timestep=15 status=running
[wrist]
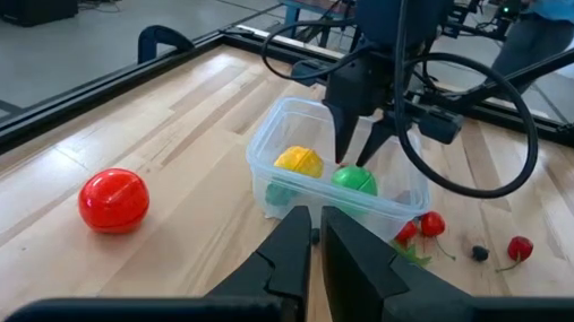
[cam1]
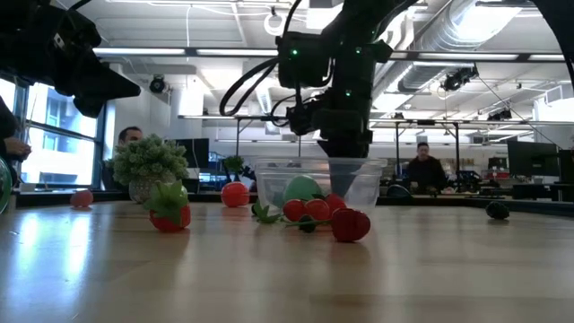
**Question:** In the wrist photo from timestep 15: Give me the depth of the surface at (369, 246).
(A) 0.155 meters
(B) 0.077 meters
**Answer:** (B) 0.077 meters

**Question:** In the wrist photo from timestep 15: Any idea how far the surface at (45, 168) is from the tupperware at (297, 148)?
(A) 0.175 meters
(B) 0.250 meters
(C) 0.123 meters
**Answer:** (B) 0.250 meters

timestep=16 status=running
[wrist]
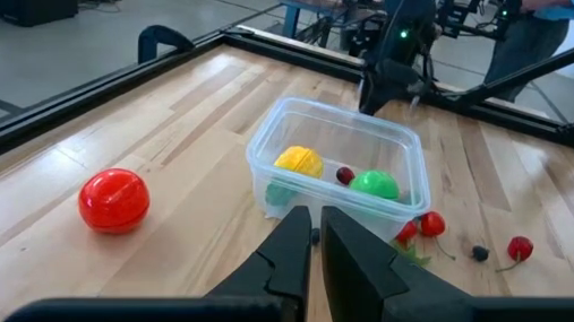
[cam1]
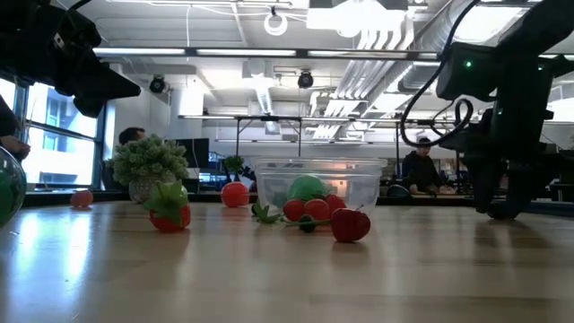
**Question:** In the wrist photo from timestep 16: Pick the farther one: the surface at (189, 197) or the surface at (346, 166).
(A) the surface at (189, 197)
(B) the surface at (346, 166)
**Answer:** (B) the surface at (346, 166)

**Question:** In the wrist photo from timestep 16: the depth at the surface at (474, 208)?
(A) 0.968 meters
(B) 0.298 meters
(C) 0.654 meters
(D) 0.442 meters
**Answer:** (D) 0.442 meters

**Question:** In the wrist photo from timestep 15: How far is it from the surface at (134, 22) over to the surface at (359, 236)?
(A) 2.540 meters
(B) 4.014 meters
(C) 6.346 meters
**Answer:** (B) 4.014 meters

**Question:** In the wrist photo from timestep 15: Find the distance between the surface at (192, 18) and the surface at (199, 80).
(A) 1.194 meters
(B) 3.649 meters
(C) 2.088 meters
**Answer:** (B) 3.649 meters

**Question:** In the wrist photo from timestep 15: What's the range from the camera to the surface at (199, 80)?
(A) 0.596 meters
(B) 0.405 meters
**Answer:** (A) 0.596 meters

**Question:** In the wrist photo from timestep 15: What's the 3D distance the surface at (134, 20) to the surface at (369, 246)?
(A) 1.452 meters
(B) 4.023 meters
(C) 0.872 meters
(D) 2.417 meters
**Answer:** (B) 4.023 meters

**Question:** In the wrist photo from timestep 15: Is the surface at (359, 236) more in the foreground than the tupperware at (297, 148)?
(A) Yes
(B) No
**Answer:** (A) Yes

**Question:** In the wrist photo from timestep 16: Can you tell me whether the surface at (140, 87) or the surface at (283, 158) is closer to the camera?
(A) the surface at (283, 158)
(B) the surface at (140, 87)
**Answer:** (A) the surface at (283, 158)

